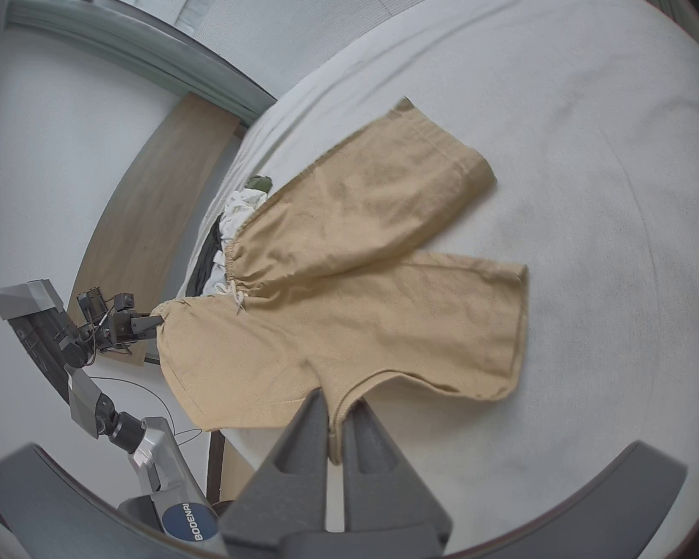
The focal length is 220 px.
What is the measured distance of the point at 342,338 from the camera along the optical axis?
225mm

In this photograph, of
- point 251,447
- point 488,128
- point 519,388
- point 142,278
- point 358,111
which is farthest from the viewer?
point 142,278

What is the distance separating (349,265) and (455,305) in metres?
0.117

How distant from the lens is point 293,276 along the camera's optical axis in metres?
0.276

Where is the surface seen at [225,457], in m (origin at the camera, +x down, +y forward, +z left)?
(1.083, 0.976, 0.729)

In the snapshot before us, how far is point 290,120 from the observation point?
0.632 m

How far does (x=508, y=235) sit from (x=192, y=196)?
49.08 inches

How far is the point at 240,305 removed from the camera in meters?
0.334

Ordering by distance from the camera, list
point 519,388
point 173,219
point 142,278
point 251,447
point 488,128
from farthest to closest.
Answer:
point 173,219, point 142,278, point 251,447, point 488,128, point 519,388

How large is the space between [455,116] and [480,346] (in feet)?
0.892

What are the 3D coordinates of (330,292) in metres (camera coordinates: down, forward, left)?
(0.015, 0.262, 0.023)

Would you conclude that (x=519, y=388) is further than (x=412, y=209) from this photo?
No

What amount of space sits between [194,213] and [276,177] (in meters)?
0.725

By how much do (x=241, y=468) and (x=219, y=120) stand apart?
6.591ft

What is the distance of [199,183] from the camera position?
36.68 inches

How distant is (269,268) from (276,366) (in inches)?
6.46

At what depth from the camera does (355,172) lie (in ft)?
1.022

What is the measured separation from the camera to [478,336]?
0.496 feet

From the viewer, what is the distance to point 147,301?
0.726 meters

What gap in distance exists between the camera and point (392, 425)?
0.174 m

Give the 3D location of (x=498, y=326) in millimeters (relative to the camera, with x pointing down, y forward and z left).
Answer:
(35, 144, -111)

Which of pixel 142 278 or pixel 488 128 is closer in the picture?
pixel 488 128

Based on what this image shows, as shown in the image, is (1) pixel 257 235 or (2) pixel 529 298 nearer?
(2) pixel 529 298
